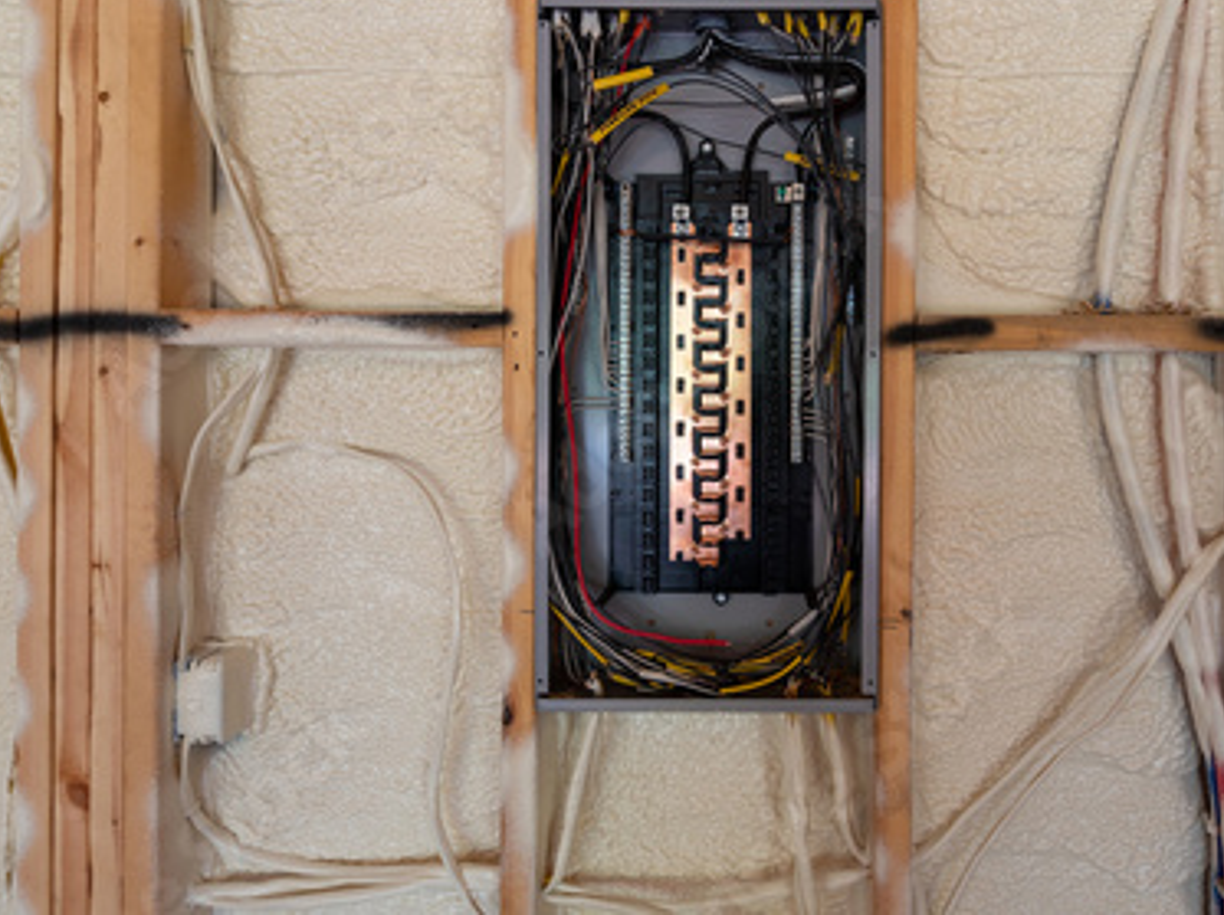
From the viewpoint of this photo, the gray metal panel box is 1.09 metres away.
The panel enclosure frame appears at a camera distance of 1.04 metres.
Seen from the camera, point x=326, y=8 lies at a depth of 1.15 metres.
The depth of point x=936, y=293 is 1.15 metres.
